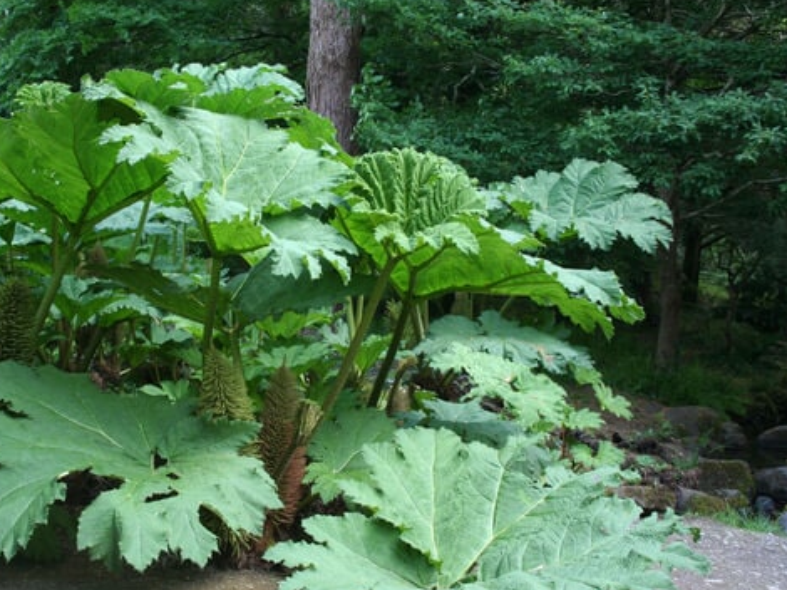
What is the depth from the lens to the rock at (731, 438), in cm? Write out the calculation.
Opposite edges: (715, 437), (746, 437)
True span across the line of sight ≈ 27.7 cm
Span in the image = 746 − 715 = 31 px
Focal length ≈ 1020 px
Depth = focal length × true span / span in the image = 1020 × 27.7 / 31 = 911.4 cm
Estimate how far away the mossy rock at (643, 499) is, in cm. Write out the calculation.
Opposite edges: (615, 492), (676, 494)
True span across the line of sight ≈ 35.8 cm
Span in the image = √((676 − 615)² + (494 − 492)²) = 61 px
Depth = focal length × true span / span in the image = 1020 × 35.8 / 61 = 598.6 cm
